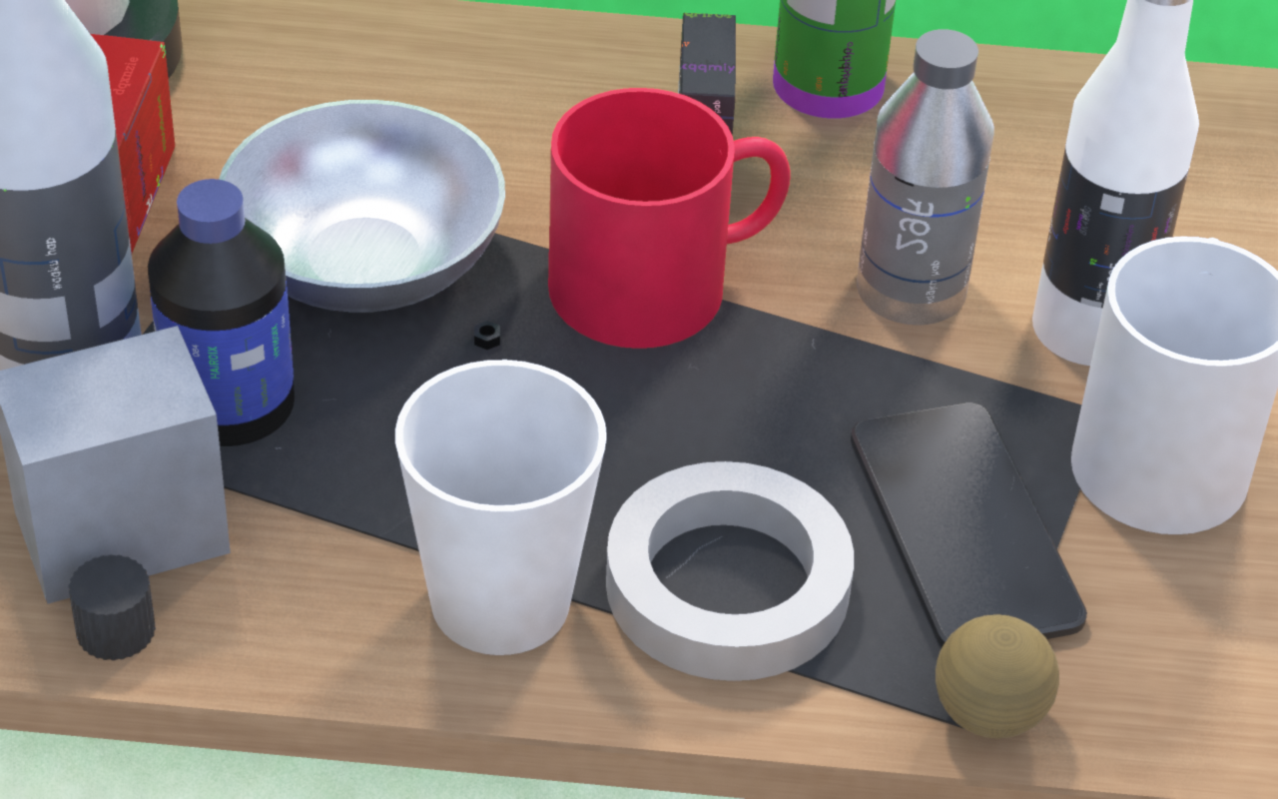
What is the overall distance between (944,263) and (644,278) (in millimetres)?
153

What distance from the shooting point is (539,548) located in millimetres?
1161

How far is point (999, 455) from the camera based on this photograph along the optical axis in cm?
130.9

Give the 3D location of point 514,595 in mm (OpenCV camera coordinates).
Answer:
(-54, 86, 1184)

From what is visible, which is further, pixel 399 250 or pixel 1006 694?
pixel 399 250

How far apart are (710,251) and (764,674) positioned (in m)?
0.23

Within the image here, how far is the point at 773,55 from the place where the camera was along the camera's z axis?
154.0 cm

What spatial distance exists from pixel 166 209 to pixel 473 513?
14.70 inches

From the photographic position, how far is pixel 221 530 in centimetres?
124.4

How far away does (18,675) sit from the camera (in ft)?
3.95

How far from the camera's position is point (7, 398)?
3.920ft

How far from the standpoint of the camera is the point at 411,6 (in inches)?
61.41

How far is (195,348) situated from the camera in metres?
1.26

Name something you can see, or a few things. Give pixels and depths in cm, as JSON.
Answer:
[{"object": "block", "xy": [114, 458], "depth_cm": 118.6}]

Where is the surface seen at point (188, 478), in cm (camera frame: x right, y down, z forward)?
(-20.2, 3.6, 121.3)

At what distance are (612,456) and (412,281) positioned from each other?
5.15 inches

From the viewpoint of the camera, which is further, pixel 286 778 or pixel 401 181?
pixel 286 778
